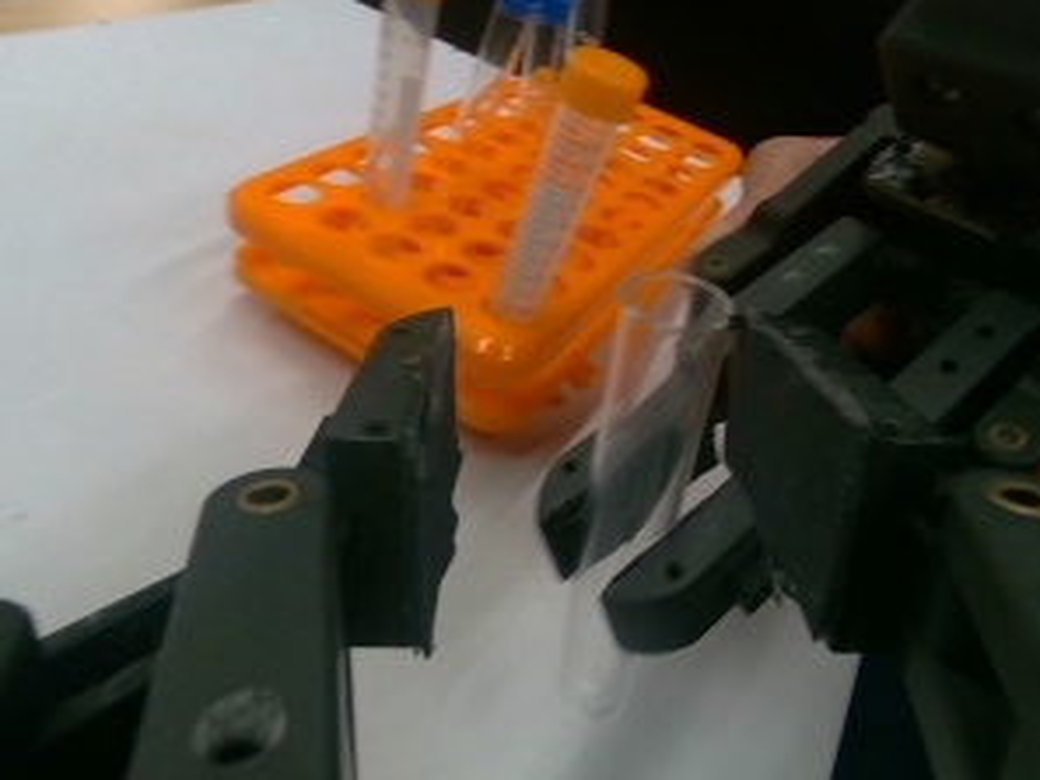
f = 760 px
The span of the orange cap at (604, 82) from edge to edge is 21 mm.
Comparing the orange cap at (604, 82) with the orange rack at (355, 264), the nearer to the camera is the orange cap.
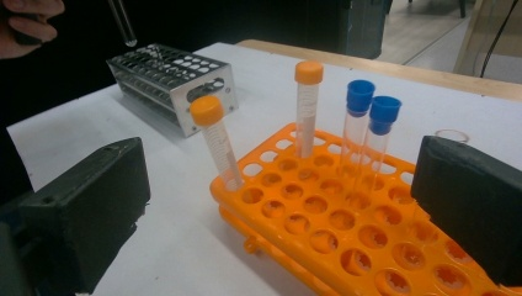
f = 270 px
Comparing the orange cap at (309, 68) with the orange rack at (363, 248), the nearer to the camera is the orange rack.
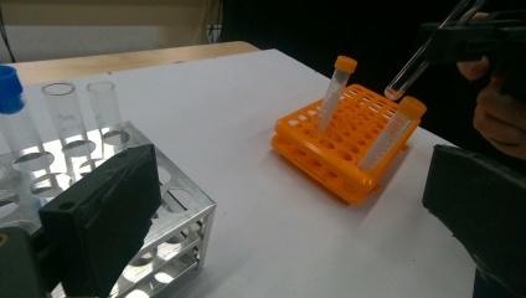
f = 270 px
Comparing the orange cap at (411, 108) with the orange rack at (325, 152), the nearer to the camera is the orange cap.
